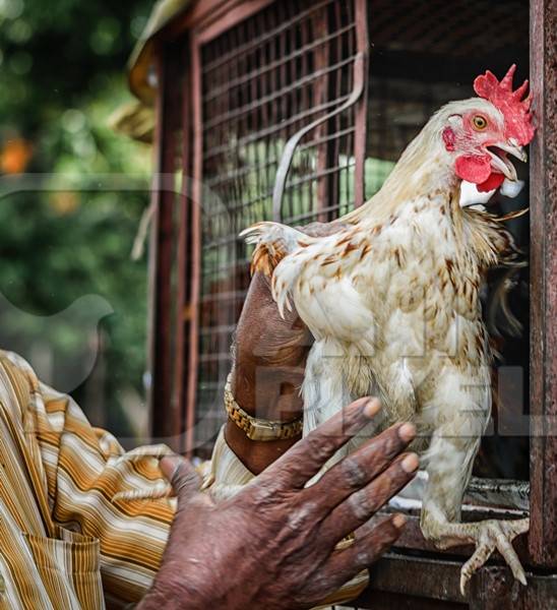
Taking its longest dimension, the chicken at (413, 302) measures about 0.38 metres.
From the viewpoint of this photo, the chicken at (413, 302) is 1.22 metres away.
